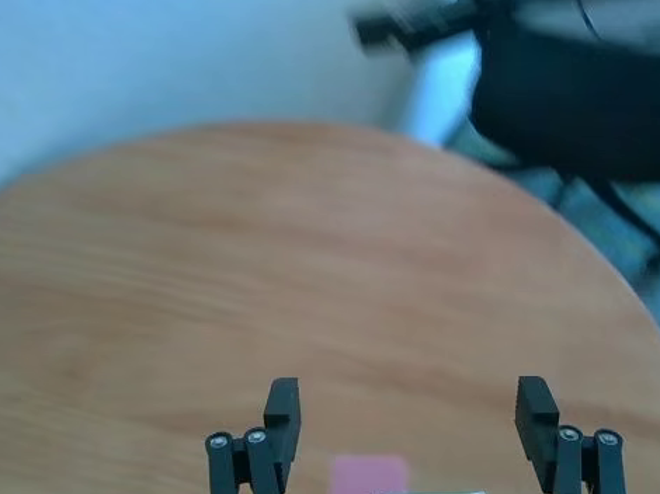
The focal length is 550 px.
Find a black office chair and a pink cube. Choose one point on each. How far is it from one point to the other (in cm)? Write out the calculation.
Black office chair: at (605, 115), depth ~ 102.8 cm
Pink cube: at (370, 477), depth ~ 30.7 cm
Gap in the image plane ~ 57.6 cm
Depth gap = 102.8 - 30.7 = 72.1 cm
Total distance = sqrt(gap in the image plane**2 + depth gap**2) = sqrt(57.6**2 + 72.1**2) = 92.3 cm
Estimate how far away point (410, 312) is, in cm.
37.9
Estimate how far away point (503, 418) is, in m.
0.33
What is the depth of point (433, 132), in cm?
154.0
